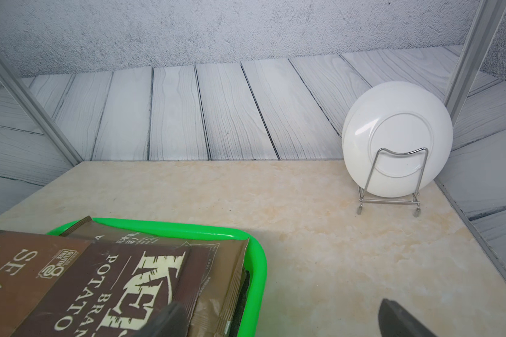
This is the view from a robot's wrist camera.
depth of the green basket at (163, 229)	30.7 centimeters.
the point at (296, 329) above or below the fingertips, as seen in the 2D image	Below.
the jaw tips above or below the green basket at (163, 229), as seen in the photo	Below.
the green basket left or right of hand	Left.
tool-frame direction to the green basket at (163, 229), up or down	Down.
